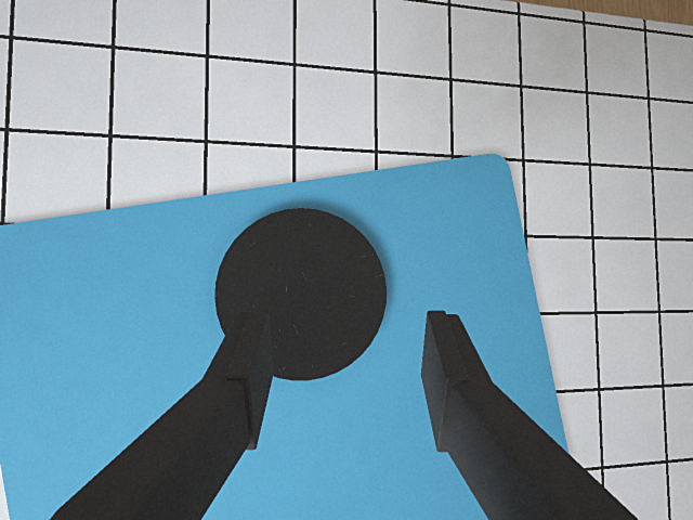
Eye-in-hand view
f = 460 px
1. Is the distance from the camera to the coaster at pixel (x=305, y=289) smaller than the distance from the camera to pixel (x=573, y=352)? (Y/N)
Y
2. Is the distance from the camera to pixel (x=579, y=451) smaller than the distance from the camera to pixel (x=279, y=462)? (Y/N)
N
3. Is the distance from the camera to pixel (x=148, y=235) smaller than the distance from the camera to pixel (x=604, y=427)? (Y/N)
Y
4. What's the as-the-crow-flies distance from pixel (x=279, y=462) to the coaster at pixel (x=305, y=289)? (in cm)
Straight line: 8.5 cm.
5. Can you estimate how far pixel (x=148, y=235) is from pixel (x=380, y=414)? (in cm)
That's roughly 14.6 cm.
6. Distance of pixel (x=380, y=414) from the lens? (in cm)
About 23.7 cm from the camera.
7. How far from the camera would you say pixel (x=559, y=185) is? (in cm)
27.0 cm or so.
